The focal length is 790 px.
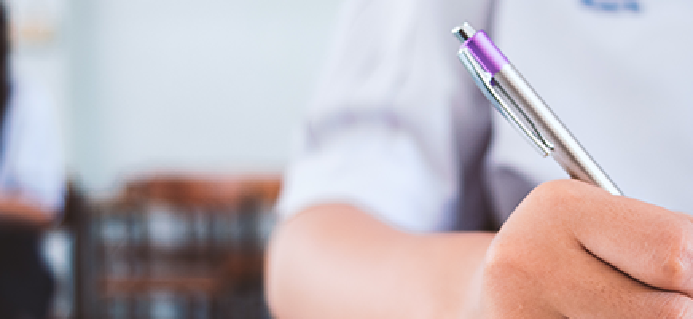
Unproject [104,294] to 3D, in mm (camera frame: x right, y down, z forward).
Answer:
(-769, 435, 2738)

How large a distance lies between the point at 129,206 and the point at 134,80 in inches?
57.3

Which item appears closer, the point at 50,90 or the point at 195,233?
the point at 195,233

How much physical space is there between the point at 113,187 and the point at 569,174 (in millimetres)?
4094

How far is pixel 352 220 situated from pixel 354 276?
5 centimetres

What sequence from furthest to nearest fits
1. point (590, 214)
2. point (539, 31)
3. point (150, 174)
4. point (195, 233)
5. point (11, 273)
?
point (150, 174) > point (195, 233) > point (11, 273) > point (539, 31) > point (590, 214)

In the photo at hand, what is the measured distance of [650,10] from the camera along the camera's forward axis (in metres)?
0.51

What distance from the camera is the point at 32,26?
4160 millimetres

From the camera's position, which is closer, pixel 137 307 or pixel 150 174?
pixel 137 307

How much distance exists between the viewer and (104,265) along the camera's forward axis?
11.0 ft

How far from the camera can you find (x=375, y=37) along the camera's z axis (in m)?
0.61

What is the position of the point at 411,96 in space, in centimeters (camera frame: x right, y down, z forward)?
(5, -4, 55)

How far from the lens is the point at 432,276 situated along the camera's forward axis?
1.26ft

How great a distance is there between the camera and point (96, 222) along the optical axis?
128 inches

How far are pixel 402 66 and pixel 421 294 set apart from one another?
22cm

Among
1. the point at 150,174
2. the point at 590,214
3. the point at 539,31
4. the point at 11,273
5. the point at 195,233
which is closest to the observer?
the point at 590,214

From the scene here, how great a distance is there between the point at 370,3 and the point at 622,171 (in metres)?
0.24

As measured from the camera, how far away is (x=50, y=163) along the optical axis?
2062 mm

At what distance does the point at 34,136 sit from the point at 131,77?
2302 mm

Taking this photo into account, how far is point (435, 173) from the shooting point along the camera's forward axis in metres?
0.56

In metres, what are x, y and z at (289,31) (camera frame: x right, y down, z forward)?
(-0.28, -0.65, 4.08)

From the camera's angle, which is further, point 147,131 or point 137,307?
point 147,131

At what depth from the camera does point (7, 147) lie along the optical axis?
6.71 feet
